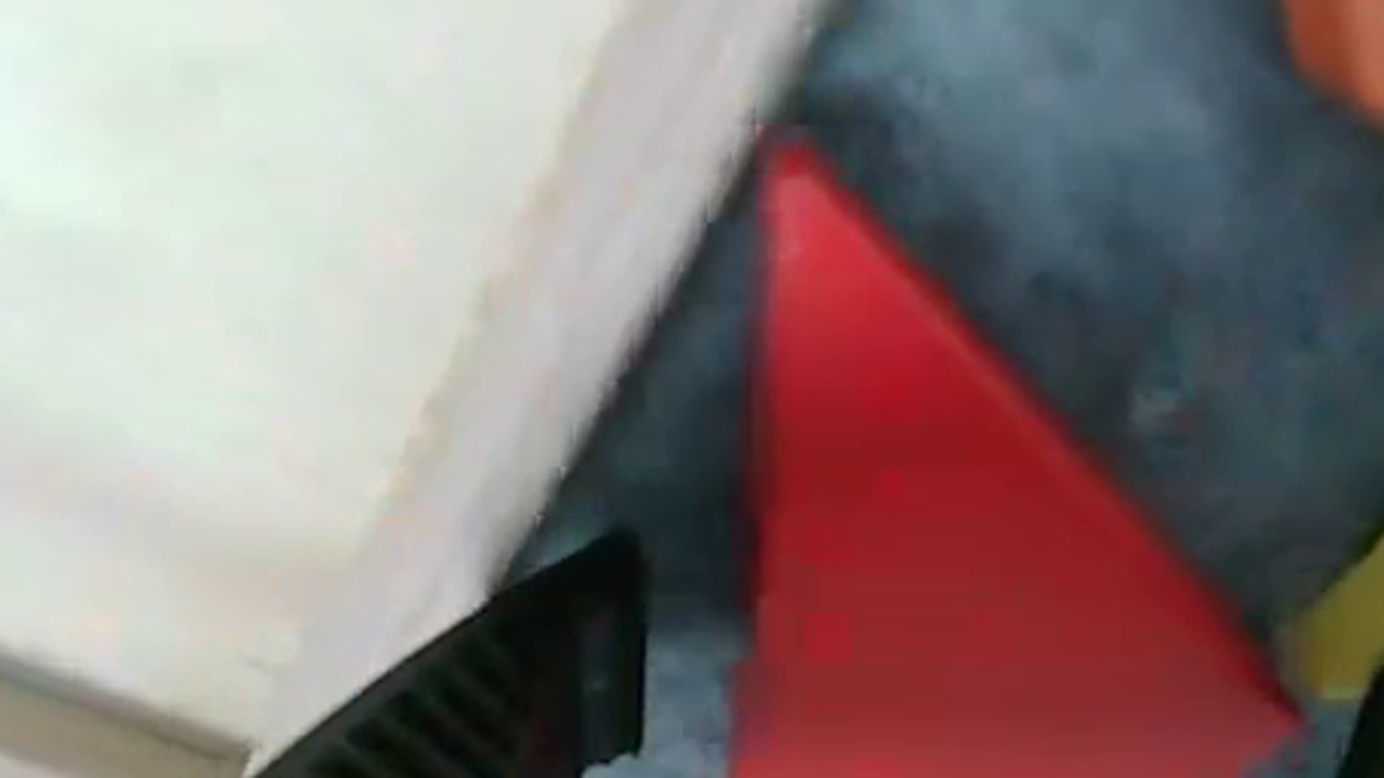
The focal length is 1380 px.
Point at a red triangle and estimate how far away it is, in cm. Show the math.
Position in the image: (995, 681)
Edge pixels: (761, 616), (1257, 653)
Size in pixels = √((1257 - 761)² + (653 - 616)²) = 497 px
Physical size ≈ 4.2 cm
Depth = focal length × physical size / size in pixels = 1380 × 4.2 / 497 = 11.7 cm
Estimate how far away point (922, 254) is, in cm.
11.1
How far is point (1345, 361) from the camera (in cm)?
11.4
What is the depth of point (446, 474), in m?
0.116
